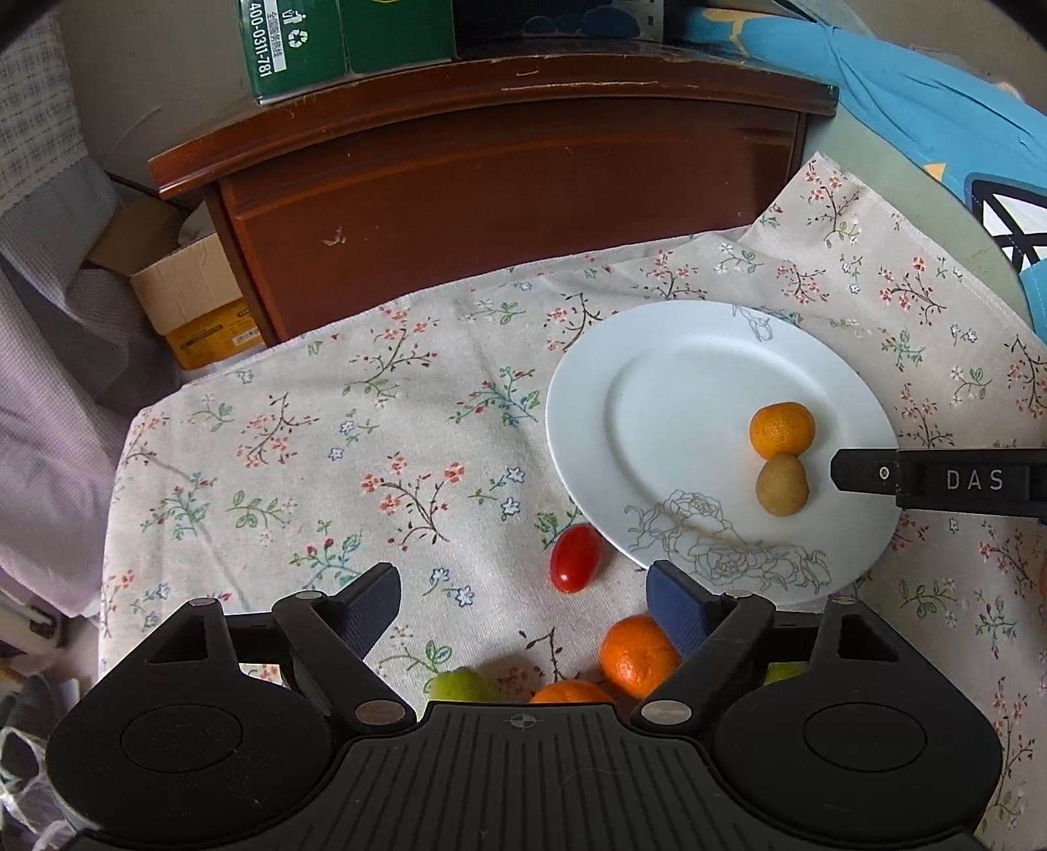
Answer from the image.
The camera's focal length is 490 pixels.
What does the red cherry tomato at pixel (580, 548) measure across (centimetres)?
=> 2.0 centimetres.
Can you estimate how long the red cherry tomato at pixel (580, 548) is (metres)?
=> 0.030 metres.
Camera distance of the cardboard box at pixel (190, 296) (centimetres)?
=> 36.2 centimetres.
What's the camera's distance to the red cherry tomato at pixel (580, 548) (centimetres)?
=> 20.0 centimetres.
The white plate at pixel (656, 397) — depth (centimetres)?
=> 26.5 centimetres.
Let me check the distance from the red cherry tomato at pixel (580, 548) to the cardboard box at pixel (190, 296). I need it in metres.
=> 0.416 metres.
